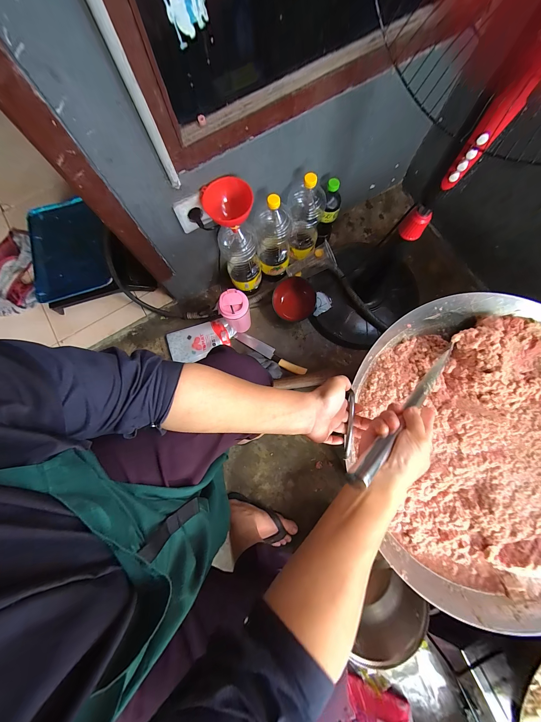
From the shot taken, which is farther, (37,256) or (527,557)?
(37,256)

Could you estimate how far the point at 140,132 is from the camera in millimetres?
393

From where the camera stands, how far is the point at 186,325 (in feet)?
2.80

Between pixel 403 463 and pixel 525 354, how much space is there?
47.4 centimetres

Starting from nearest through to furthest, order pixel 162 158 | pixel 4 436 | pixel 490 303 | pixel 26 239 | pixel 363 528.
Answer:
pixel 4 436, pixel 363 528, pixel 162 158, pixel 490 303, pixel 26 239

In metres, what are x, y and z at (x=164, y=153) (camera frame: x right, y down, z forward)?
(-0.186, -0.365, 0.425)

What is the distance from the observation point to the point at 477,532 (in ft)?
1.53

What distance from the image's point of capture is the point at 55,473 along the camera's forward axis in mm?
212

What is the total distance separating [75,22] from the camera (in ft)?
0.89

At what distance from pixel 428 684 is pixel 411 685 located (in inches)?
1.85

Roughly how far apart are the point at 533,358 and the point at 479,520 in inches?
13.82

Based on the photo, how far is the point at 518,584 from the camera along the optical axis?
447 millimetres

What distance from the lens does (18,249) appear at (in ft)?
2.85

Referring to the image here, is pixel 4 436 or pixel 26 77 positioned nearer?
pixel 4 436

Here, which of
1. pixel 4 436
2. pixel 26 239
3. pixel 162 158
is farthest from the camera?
pixel 26 239

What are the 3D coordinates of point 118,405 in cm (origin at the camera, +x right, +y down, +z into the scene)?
(-16.4, 4.8, 26.1)

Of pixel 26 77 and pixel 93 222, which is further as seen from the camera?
pixel 93 222

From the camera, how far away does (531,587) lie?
44.5cm

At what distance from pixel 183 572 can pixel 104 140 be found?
0.66 metres

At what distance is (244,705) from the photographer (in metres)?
0.17

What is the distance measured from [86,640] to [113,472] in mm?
203

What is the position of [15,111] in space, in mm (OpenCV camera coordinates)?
(-329, -321, 311)
